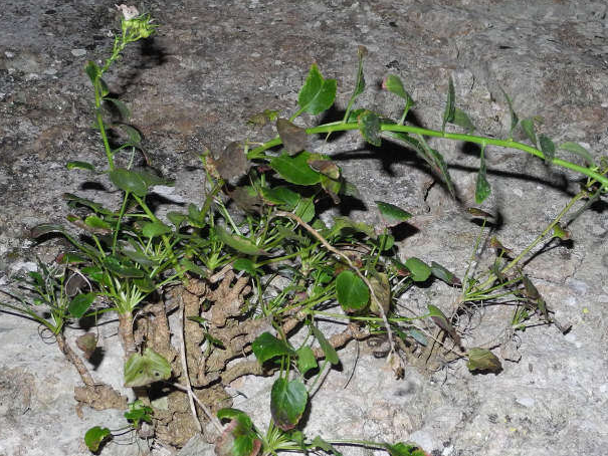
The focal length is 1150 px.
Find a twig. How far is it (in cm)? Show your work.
Position in the image: (349, 263)
Opposite edges: (282, 211), (396, 355)
Apparent size = √((396 − 282)² + (355 − 211)²) = 184 px
True size ≈ 10.1 cm
Depth = focal length × true size ÷ apparent size = 1150 × 10.1 ÷ 184 = 63.1 cm
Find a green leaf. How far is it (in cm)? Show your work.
Position in the image: (481, 181)
Opposite edges: (479, 203), (482, 146)
Apparent size = √((482 − 479)² + (203 − 146)²) = 57 px
True size ≈ 3.2 cm
Depth = focal length × true size ÷ apparent size = 1150 × 3.2 ÷ 57 = 64.6 cm
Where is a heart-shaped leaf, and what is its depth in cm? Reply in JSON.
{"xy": [236, 440], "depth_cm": 59.3}
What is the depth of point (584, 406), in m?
0.669
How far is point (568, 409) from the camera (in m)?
0.667
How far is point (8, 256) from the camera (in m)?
0.700
